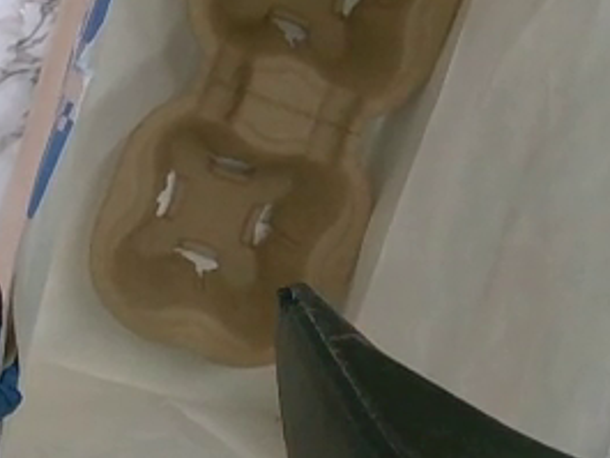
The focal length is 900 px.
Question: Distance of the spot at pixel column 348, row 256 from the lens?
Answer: Approx. 412 mm.

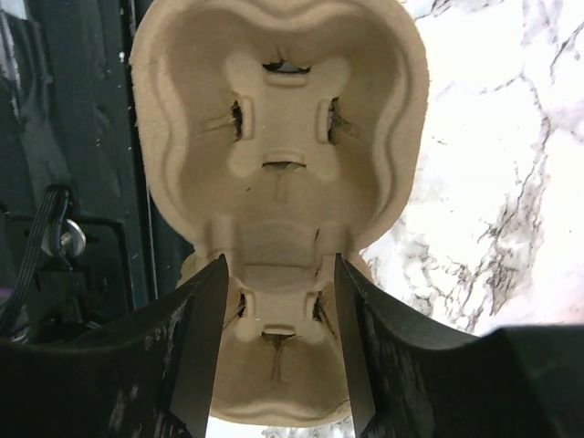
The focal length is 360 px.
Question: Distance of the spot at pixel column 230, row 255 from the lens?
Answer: Approx. 152 mm.

